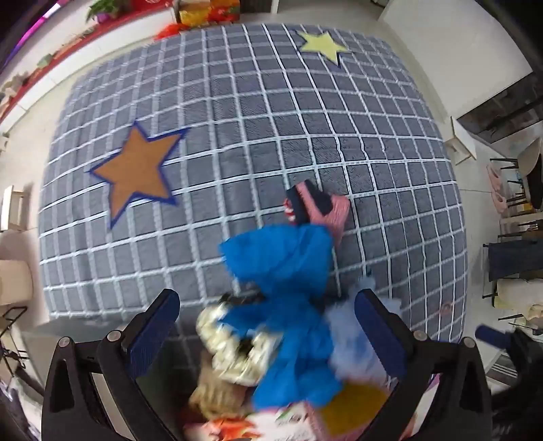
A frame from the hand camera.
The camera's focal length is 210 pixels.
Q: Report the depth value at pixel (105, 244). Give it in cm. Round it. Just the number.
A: 23
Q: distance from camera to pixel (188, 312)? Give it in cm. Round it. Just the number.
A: 23
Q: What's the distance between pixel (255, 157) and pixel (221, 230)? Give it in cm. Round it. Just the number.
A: 10
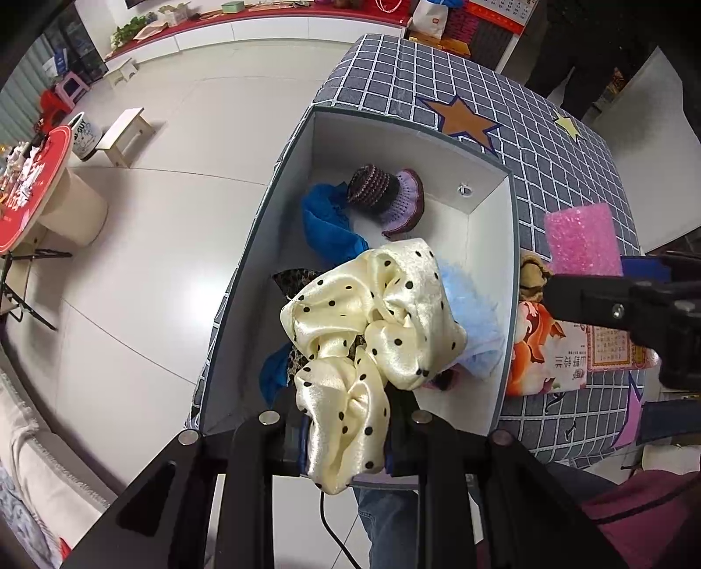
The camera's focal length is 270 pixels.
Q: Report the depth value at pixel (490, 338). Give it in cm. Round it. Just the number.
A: 17
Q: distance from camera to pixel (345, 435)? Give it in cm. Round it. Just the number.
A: 7
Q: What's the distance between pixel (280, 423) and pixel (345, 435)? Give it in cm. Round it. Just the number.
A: 2
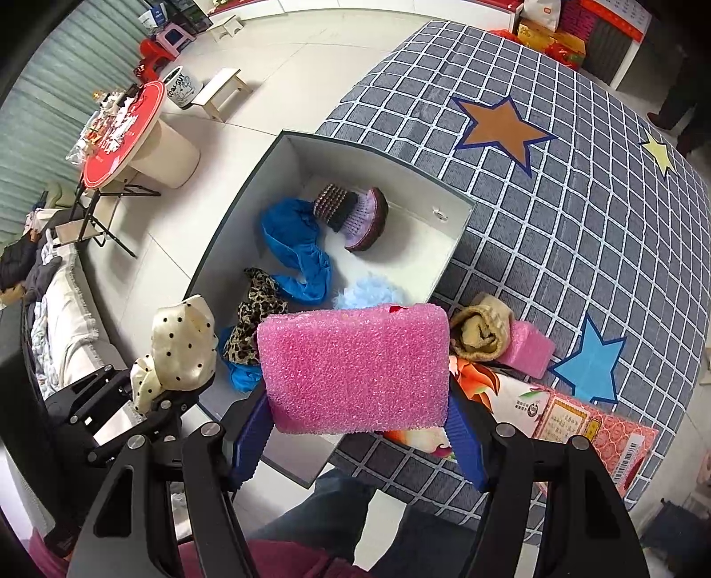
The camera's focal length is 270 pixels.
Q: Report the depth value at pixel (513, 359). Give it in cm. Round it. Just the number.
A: 22
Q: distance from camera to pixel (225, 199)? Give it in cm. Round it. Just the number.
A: 103
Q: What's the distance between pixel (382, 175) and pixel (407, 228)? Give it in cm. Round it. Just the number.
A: 7
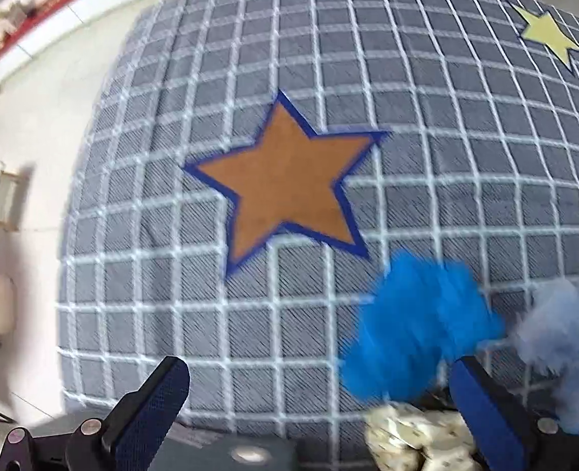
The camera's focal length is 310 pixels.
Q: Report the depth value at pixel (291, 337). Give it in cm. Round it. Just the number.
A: 21
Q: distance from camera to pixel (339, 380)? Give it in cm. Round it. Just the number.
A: 20
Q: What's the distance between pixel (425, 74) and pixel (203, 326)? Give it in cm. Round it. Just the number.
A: 29
